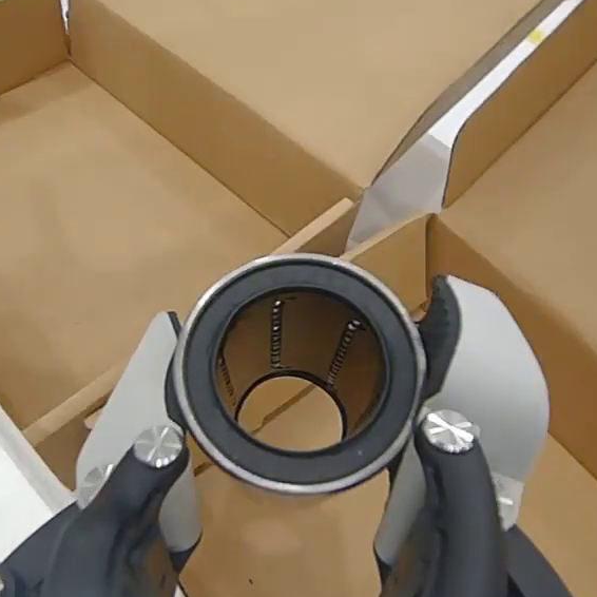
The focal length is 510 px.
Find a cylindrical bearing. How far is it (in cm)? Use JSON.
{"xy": [319, 320], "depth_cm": 11.6}
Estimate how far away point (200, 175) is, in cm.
36.3
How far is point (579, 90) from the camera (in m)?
0.24
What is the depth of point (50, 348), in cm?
29.1
